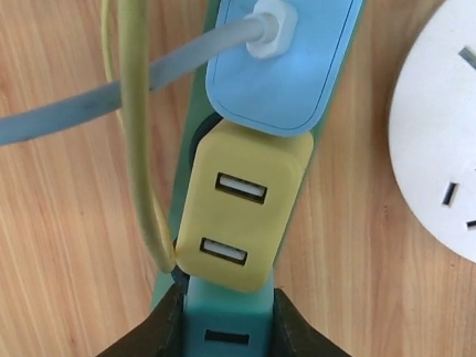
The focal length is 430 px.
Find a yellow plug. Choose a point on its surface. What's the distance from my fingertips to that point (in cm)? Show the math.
Where the fingertips would meet: at (228, 303), depth ~ 14.9 cm
Yellow plug: at (247, 171), depth ~ 10.0 cm
Ahead = object depth - fingertip depth = 10.0 - 14.9 = -4.9 cm
Right of the fingertips ~ 0.5 cm
Down from the fingertips ~ -3.7 cm
Straight-line distance = sqrt(ahead**2 + right**2 + down**2) = sqrt((-4.9)**2 + 0.5**2 + (-3.7)**2) = 6.2 cm
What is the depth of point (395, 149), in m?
0.137
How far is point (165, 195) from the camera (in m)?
0.201
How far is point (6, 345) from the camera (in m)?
0.278
